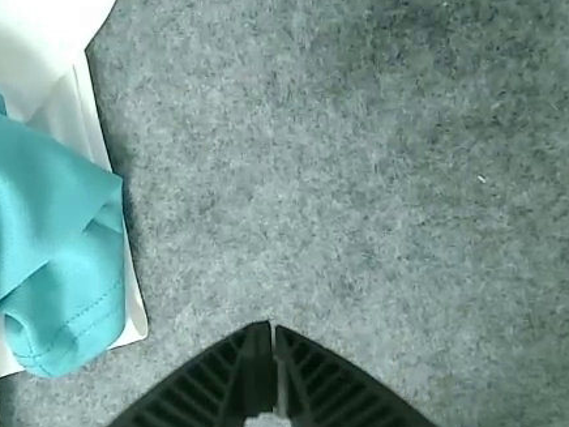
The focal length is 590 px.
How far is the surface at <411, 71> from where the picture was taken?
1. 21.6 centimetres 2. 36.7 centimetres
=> 1
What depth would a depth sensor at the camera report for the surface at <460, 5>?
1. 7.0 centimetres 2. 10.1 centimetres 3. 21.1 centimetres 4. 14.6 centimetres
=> 3
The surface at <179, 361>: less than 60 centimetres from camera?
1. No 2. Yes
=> 2
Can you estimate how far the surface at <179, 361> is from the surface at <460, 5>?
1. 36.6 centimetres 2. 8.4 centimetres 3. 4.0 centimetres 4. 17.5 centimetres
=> 4
